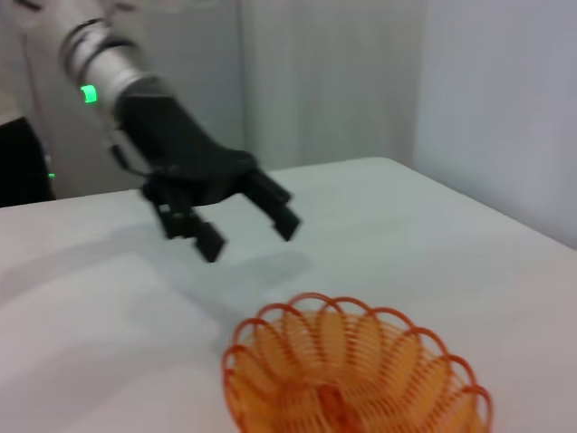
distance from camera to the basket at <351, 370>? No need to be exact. 35 cm
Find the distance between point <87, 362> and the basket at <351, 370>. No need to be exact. 21 cm
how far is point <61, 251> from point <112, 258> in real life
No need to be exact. 6 cm
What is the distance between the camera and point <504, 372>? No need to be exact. 40 cm
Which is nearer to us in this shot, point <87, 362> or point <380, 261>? point <87, 362>
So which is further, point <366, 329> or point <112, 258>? point <112, 258>
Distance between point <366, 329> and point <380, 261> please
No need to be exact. 21 cm
